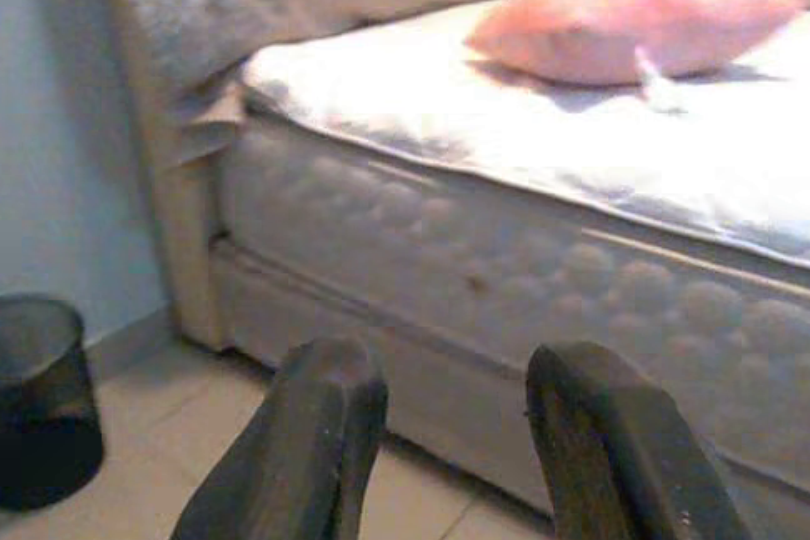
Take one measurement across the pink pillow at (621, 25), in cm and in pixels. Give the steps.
Actual span ≈ 42.0 cm
Edges: (479, 25), (784, 25)
Span in pixels = 784 - 479 = 305 px
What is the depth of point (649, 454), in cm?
6.7
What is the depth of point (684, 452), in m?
0.068
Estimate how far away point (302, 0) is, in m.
1.153
